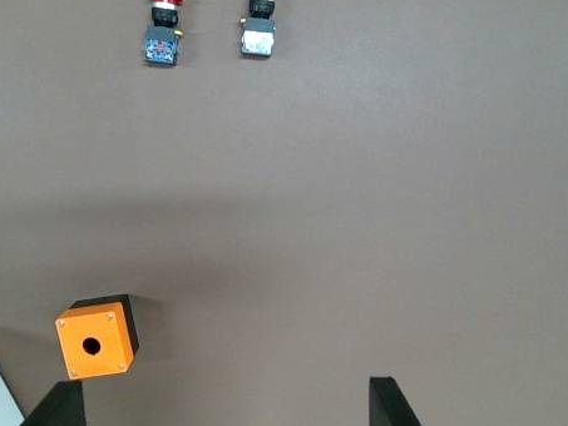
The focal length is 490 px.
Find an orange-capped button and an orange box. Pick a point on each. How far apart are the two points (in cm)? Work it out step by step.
Orange-capped button: at (257, 20), depth ≈ 54.0 cm
Orange box: at (97, 337), depth ≈ 57.1 cm
Offset in the image plane ≈ 40.8 cm
Depth offset = 57.1 - 54.0 = 3.1 cm
Distance = √(offset in the image plane² + depth offset²) = √(40.8² + 3.1²) = 40.9 cm
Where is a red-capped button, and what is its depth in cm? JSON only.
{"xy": [162, 28], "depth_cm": 54.5}
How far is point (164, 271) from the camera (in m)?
0.623
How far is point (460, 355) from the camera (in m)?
0.642
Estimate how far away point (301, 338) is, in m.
0.638
